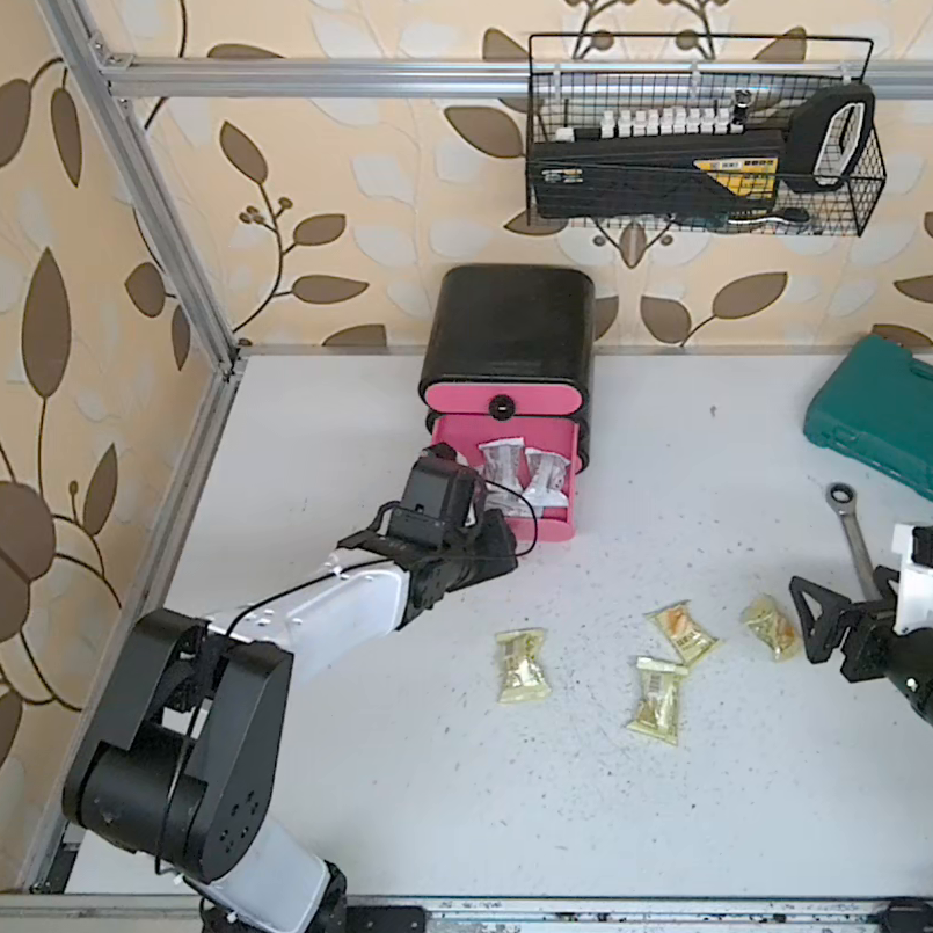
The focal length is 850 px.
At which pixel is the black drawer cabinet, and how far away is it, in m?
(522, 340), 1.013 m
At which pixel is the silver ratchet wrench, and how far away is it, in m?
(840, 496), 1.066 m
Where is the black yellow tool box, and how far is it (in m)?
(697, 173), 0.842 m
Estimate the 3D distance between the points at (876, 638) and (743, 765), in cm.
24.2
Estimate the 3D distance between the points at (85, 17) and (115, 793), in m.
0.81
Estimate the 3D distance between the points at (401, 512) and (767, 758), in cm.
45.0
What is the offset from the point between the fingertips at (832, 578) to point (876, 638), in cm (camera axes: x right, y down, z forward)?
0.6, 3.2, -10.3
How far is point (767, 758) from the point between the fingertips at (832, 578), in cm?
20.6
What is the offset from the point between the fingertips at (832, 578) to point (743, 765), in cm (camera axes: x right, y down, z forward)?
-7.4, 19.8, 5.4
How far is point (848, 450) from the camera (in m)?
1.07
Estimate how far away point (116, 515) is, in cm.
101.0
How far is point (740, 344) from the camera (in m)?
1.25
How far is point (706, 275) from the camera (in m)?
1.16
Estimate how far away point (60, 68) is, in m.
0.91
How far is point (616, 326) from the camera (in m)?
1.24
